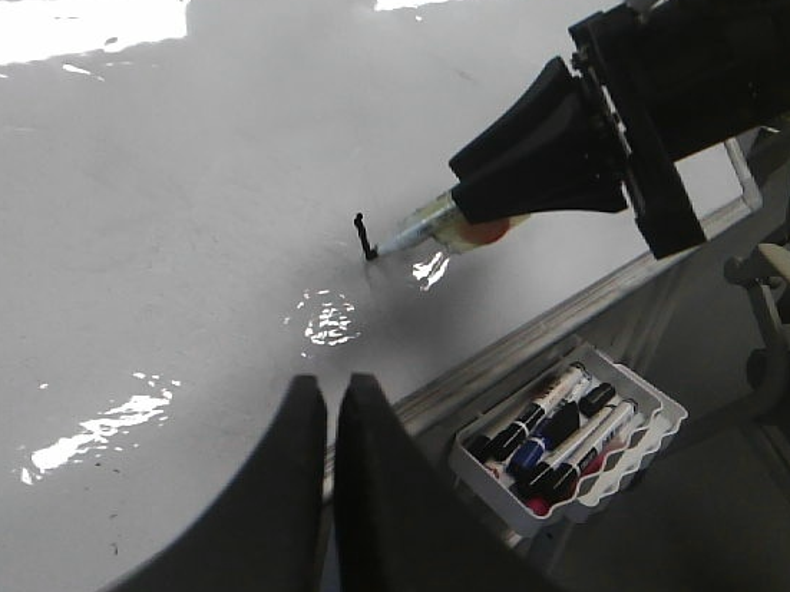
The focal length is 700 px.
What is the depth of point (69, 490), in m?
0.265
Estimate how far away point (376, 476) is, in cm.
8.1
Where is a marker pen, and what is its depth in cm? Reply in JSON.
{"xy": [515, 433], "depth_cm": 54.7}
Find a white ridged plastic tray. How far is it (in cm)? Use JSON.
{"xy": [661, 414], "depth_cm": 63.9}
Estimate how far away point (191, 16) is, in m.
0.343
